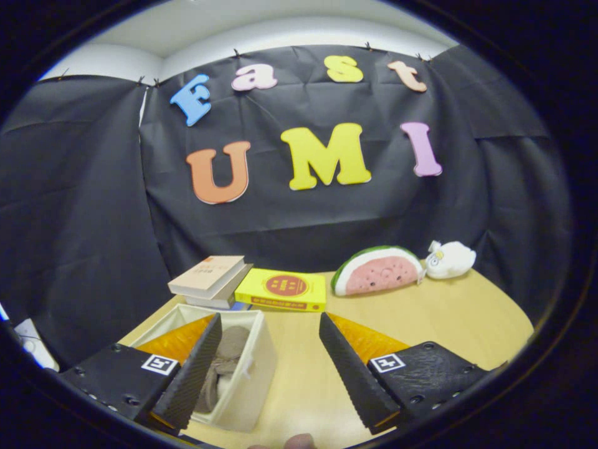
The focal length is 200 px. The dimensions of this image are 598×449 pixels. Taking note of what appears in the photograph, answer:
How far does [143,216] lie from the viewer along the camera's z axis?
0.82m

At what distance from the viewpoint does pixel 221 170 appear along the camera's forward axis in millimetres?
847

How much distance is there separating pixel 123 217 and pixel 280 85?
1.07 metres

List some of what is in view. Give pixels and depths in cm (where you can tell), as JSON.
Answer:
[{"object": "cream fabric storage box", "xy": [252, 386]}, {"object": "grey-brown shoe", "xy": [228, 352]}, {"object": "small white plush toy", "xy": [451, 259]}, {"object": "watermelon-slice plush", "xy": [377, 271], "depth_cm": 54.8}, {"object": "flat yellow box", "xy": [283, 290], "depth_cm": 54.3}]

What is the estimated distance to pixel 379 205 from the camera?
81.4 cm

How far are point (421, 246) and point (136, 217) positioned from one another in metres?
1.44

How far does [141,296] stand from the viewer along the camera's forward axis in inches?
28.75

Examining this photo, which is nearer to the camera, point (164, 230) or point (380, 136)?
point (380, 136)

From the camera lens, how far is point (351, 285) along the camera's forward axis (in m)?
0.56

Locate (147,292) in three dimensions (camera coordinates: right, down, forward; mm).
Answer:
(-787, 419, 777)

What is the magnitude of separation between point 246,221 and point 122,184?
2.316 ft

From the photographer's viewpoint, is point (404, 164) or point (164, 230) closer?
point (404, 164)

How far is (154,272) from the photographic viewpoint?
850mm

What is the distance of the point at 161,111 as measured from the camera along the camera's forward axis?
770mm

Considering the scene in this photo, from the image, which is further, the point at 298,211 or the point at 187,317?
the point at 298,211

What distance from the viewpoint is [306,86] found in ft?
2.39

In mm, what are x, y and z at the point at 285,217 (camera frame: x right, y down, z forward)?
(-56, -32, 854)

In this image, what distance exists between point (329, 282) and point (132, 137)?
129.9 cm
